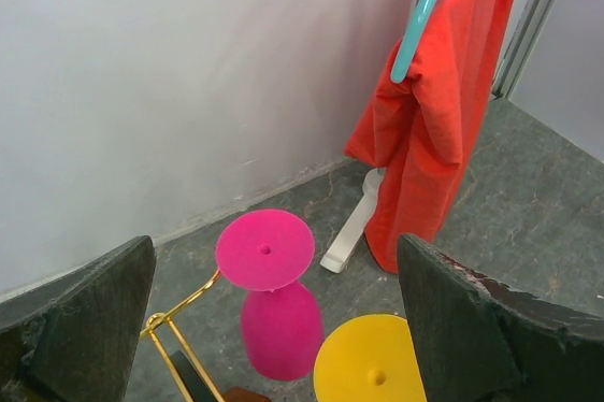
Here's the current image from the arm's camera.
Relative to the photo, should the red cloth @ column 427, row 172 be pushed down or up so it arrives at the white stand leg @ column 335, row 258? Answer: Down
Compared with the red cloth @ column 427, row 172, is the white stand leg @ column 335, row 258 on the right or the left in the picture? Answer: Left
